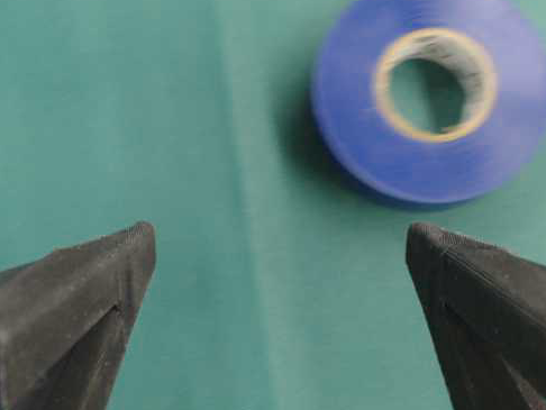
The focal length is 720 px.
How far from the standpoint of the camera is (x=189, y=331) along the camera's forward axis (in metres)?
0.22

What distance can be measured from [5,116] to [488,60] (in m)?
0.16

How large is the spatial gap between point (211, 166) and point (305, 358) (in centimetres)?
6.8

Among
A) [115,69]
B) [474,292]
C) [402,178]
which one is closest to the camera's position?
[474,292]

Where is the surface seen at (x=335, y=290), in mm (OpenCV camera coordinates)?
(20, 27, 227)

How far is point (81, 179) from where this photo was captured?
0.757 feet

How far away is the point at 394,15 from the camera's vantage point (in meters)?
0.22

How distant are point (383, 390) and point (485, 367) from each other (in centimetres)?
9.3

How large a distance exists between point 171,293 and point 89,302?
0.333ft

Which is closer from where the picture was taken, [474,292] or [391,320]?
[474,292]

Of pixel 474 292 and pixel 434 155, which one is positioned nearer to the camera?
pixel 474 292

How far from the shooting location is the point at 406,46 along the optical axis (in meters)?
0.23

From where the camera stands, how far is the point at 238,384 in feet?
0.72

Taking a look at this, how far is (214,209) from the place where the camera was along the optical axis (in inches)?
9.08

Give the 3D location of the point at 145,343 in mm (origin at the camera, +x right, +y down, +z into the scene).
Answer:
(-40, 43, 222)

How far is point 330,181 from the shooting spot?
23.4 centimetres

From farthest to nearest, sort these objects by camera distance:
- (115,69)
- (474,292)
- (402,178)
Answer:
1. (115,69)
2. (402,178)
3. (474,292)

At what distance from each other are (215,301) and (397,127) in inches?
3.08

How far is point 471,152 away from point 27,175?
140 mm

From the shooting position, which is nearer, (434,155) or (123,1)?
(434,155)

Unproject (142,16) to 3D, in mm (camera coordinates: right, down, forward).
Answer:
(-44, -64, 243)

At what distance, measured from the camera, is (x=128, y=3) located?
243 mm

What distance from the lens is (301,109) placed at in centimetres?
23.8
